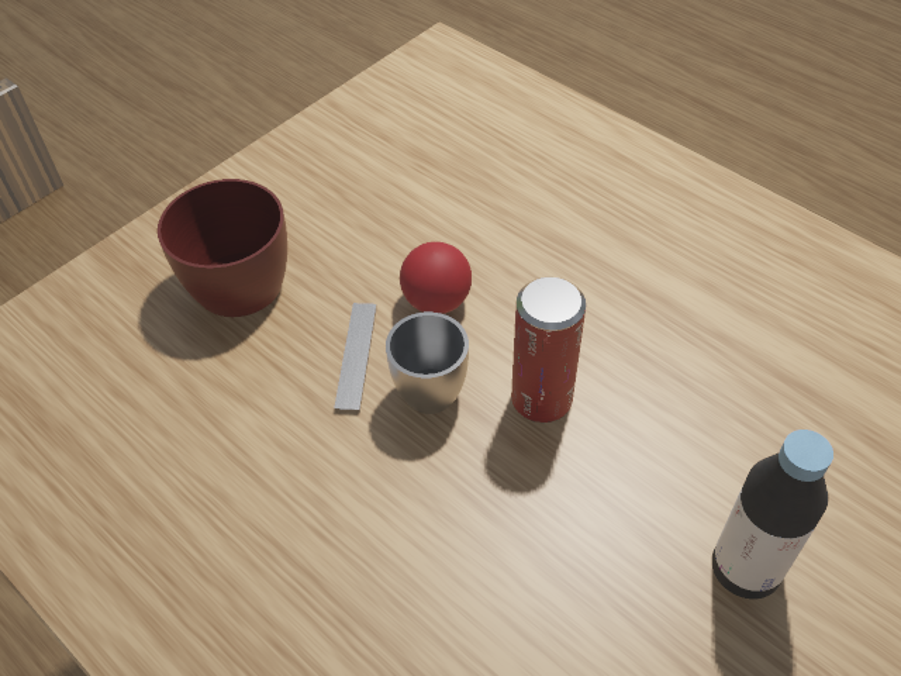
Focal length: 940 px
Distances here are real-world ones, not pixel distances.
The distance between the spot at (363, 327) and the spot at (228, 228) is 0.174 meters.
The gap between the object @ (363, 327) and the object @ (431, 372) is 0.033 meters.
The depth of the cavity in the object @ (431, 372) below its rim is 0.063 meters.
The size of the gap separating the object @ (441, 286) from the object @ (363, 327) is 0.030 meters.
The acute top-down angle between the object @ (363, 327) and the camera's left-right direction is 86 deg.
